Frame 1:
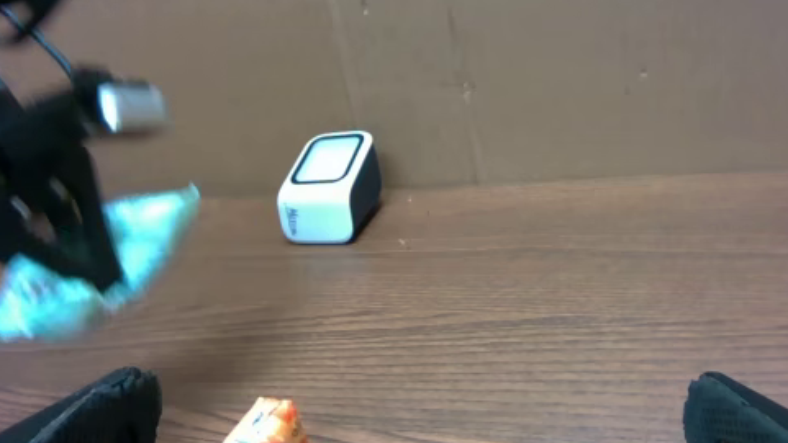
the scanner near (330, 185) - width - 11.4 cm
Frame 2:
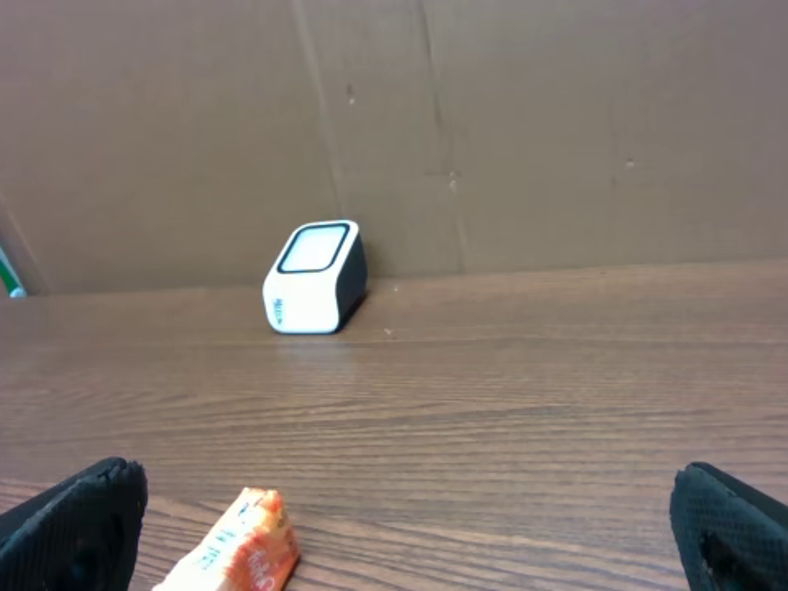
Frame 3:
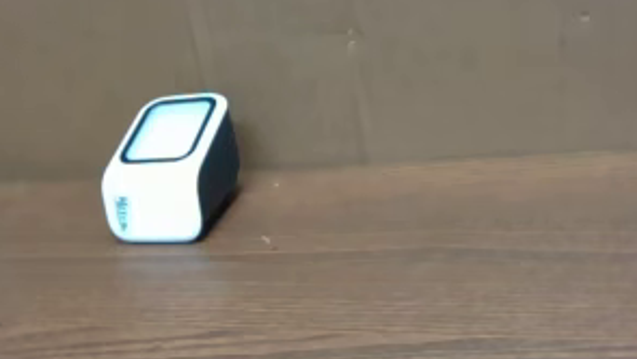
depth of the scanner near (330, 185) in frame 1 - 56.3 cm
